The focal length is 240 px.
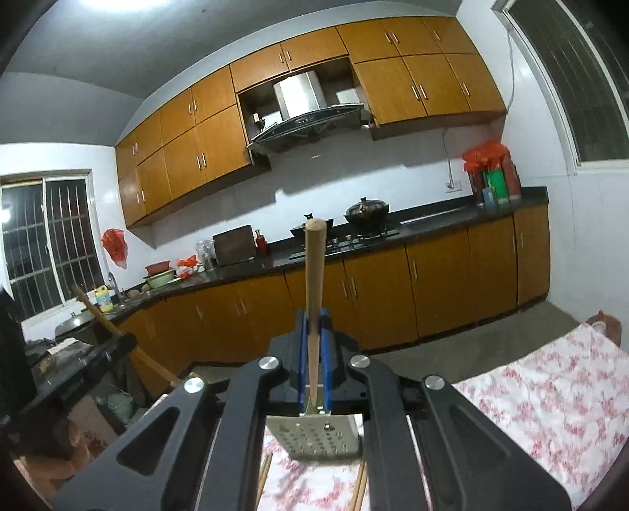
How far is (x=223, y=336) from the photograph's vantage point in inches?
67.81

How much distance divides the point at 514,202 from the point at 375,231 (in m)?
1.107

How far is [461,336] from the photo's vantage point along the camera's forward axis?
1.362 meters

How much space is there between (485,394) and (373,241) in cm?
115.5

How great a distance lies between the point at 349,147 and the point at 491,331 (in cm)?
175.7

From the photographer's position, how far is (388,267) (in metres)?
1.385

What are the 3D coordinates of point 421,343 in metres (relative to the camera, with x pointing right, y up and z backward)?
(0.744, -0.598, -1.472)

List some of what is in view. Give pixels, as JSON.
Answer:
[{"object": "slotted spatula", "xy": [314, 267]}]

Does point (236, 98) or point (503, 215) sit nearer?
point (503, 215)

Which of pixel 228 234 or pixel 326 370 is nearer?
pixel 326 370

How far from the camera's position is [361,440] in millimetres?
327

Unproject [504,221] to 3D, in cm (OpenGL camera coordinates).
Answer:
(121.6, 22.0, -116.6)

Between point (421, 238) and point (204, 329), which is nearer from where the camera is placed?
point (421, 238)

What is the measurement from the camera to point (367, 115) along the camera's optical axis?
1465 millimetres

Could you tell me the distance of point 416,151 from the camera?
5.596 feet

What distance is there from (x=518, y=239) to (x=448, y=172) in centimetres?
81.4

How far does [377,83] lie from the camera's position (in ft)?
4.331

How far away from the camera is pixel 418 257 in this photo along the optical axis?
1.337 metres
